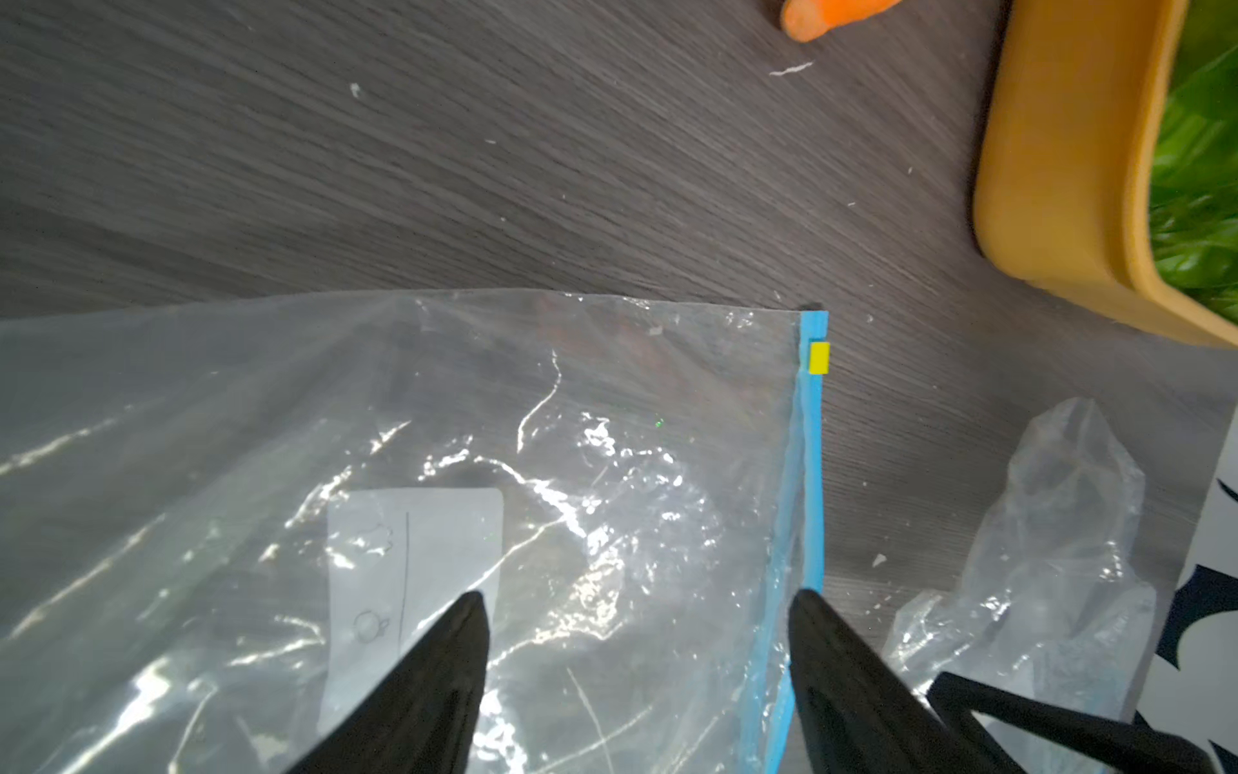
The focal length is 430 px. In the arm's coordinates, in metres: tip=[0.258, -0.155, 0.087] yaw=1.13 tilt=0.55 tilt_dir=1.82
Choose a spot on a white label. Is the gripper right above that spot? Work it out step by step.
White label: pixel (414, 544)
Where the gripper would land: (548, 496)
Offset right in the image ≈ -0.044 m
Offset up in the image ≈ -0.009 m
Image right, in the arm's axes = (cos(yaw), sin(yaw)) = (cos(1.13), sin(1.13)) = (0.427, 0.904)
Image up, in the arm's axes = (-sin(yaw), cos(yaw)) = (-0.904, 0.427)
Move = offset right × image right + offset up × image up = -0.044 × (0.427, 0.904) + (-0.009) × (-0.904, 0.427) = (-0.011, -0.044) m
Target = tip + move = (0.258, -0.155) + (-0.011, -0.044) = (0.247, -0.199) m
Length of the move = √((-0.011)² + (-0.044)²) = 0.045 m
Lined up (within 0.02 m)? 0.045 ≥ 0.02, so no
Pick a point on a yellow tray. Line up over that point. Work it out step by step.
Yellow tray: pixel (1085, 68)
Where the gripper would land: (548, 496)
Offset right in the image ≈ 0.219 m
Offset up in the image ≈ 0.155 m
Image right, in the arm's axes = (cos(yaw), sin(yaw)) = (cos(1.13), sin(1.13)) = (0.427, 0.904)
Image up, in the arm's axes = (-sin(yaw), cos(yaw)) = (-0.904, 0.427)
Move = offset right × image right + offset up × image up = 0.219 × (0.427, 0.904) + 0.155 × (-0.904, 0.427) = (-0.047, 0.264) m
Target = tip + move = (0.258, -0.155) + (-0.047, 0.264) = (0.211, 0.109) m
Length of the move = √((-0.047)² + 0.264²) = 0.268 m
Lined up to begin with (within 0.02 m)? 0.268 ≥ 0.02, so no
